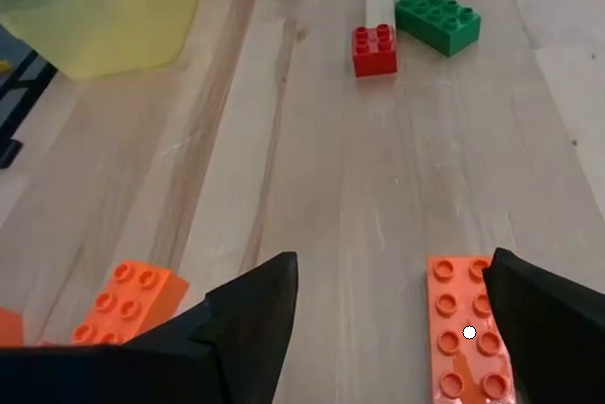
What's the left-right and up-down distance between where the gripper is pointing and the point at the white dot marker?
Right: 35 mm; down: 51 mm
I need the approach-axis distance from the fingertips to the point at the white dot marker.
32 mm
